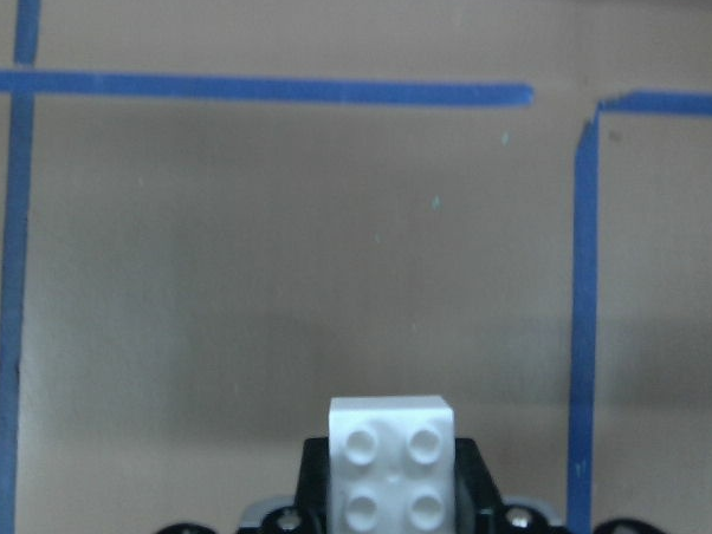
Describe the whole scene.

Strips of blue tape run across a plain brownish surface, forming straight lines and corners. At the bottom, a white block with round studs sits in front of dark gripper parts. A few tiny greenish specks are scattered on the surface.

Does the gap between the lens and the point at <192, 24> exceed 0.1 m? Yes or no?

Yes

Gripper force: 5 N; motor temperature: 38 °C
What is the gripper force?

The gripper force reads 5 N.

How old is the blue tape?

I can't tell the tape's age from a photo.

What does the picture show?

It shows a white studded block at a dark gripper, above a brownish surface marked with blue tape.

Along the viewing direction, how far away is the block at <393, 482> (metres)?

0.135 m

